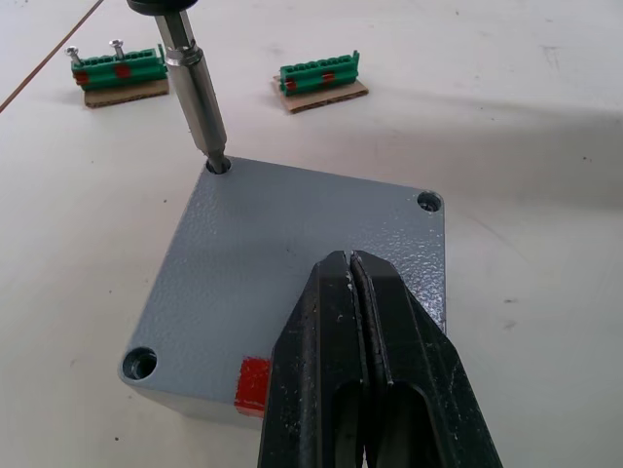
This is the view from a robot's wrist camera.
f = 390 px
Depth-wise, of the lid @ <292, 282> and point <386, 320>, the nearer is point <386, 320>.
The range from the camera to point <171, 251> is 105 millimetres.
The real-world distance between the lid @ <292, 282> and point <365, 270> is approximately 25 millimetres.
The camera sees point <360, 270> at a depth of 88 millimetres.
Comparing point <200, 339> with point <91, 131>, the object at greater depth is point <91, 131>.
